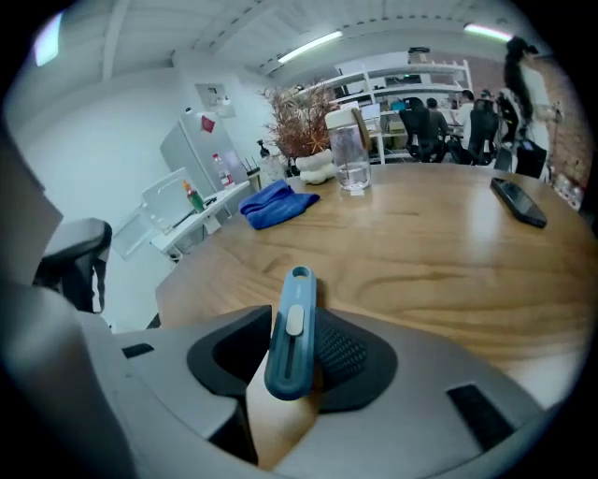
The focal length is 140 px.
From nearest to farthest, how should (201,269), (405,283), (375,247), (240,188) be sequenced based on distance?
(405,283)
(375,247)
(201,269)
(240,188)

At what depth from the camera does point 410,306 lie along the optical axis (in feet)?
0.315

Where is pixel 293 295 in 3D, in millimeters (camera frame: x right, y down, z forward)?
(-3, 50, 121)

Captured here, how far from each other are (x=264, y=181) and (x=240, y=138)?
81.3 centimetres

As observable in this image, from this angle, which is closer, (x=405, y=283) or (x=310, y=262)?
(x=405, y=283)

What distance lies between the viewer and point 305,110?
0.263 m

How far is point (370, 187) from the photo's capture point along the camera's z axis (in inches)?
10.91

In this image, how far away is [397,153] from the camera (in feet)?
7.448

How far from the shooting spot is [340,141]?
0.235 metres

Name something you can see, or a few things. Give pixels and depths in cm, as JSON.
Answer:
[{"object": "utility knife", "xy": [291, 332], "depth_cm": 10.0}]

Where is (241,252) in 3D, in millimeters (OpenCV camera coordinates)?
(-105, 25, 253)

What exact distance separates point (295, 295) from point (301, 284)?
1.1 cm

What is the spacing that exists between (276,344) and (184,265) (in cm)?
33.9

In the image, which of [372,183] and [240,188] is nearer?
[372,183]

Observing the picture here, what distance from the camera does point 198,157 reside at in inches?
39.50

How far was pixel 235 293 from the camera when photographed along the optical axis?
17.8cm

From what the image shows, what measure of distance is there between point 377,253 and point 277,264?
13.1 cm

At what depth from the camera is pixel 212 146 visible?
3.642ft
